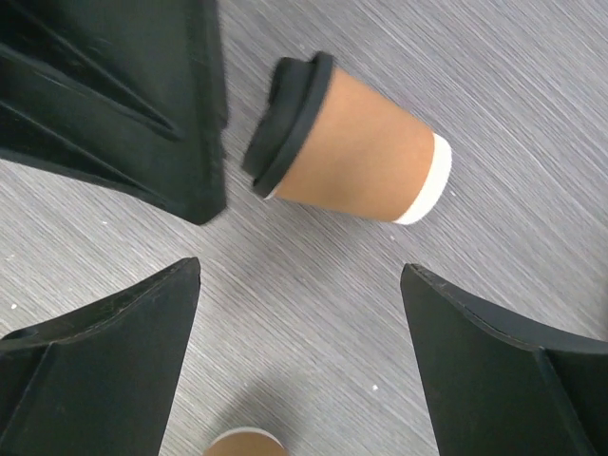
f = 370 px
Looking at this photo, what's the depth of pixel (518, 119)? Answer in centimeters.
28.4 cm

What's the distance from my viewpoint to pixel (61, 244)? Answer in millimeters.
245 mm

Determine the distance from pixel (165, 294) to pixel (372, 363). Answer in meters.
0.192 m

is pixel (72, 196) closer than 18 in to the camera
yes

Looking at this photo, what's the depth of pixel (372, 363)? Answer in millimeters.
265 mm

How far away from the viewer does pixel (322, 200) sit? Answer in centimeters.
21.0 cm

